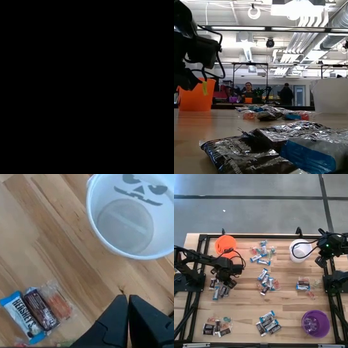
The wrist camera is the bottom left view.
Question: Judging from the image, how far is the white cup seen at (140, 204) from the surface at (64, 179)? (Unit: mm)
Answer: 147mm.

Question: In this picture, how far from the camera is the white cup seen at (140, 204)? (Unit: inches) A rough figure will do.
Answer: 15in.

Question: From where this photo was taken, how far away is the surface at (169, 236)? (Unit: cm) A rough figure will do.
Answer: 32cm.

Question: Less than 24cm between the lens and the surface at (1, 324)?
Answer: No.

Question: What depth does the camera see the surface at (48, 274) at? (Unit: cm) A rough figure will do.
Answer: 38cm.

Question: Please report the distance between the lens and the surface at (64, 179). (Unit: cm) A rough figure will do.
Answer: 40cm.

